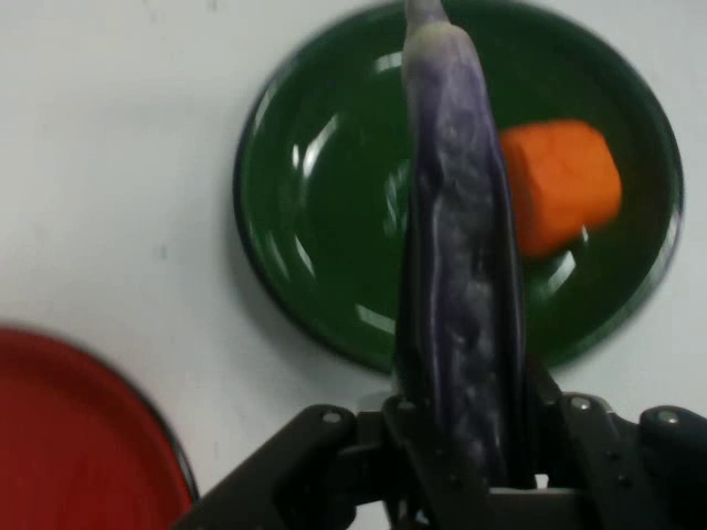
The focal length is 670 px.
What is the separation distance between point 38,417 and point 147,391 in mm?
50

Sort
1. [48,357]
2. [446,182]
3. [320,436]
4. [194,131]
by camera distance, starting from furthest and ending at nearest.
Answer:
[194,131], [48,357], [446,182], [320,436]

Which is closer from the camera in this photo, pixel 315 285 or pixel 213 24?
pixel 315 285

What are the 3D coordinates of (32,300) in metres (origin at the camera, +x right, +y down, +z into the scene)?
(-0.167, 0.019, 0.351)

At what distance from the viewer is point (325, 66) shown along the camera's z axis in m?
0.361

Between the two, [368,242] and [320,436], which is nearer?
[320,436]

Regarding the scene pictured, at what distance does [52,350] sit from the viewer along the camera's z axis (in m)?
0.316

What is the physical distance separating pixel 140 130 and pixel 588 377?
10.78 inches

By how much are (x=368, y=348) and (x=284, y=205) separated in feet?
0.296

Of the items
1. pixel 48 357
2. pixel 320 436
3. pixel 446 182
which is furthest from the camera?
pixel 48 357

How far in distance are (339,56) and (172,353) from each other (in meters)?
0.180

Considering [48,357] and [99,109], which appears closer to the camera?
[48,357]

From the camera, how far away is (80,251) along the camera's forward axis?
359 mm

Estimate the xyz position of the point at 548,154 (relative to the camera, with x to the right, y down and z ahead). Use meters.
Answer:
(0.094, -0.053, 0.325)

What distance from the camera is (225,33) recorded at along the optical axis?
15.63 inches

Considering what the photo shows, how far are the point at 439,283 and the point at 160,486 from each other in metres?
0.207

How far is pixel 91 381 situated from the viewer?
0.314m

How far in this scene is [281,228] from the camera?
34.6 centimetres

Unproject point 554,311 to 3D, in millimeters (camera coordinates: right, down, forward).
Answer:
(99, 24, 332)

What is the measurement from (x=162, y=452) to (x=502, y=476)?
7.91 inches

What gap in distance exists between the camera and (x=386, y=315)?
337 millimetres

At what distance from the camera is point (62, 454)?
0.316m

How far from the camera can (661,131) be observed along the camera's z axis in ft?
1.144
